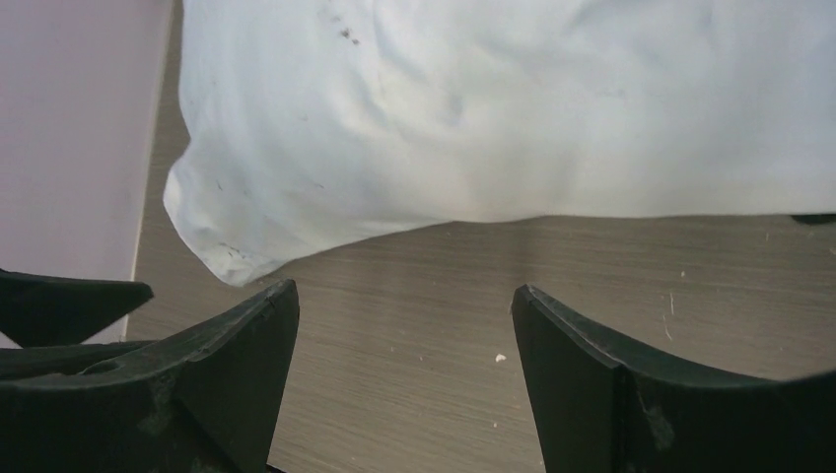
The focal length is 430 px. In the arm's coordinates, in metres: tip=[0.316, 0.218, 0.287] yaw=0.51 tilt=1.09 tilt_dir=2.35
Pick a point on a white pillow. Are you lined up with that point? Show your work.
White pillow: at (395, 115)
Going straight down, the gripper lands at: (543, 300)
Error right in the picture ≈ -0.056 m
Error up in the picture ≈ 0.116 m
Picture right, in the arm's axes = (cos(yaw), sin(yaw)) = (cos(0.51), sin(0.51)) = (0.873, 0.488)
Picture up, in the arm's axes = (-sin(yaw), cos(yaw)) = (-0.488, 0.873)
Move = error right × picture right + error up × picture up = -0.056 × (0.873, 0.488) + 0.116 × (-0.488, 0.873) = (-0.105, 0.074) m
New position = tip + move = (0.316, 0.218) + (-0.105, 0.074) = (0.211, 0.292) m
Distance to move = √((-0.105)² + 0.074²) = 0.128 m
Lined up (within 0.02 m)? 0.128 ≥ 0.02, so no
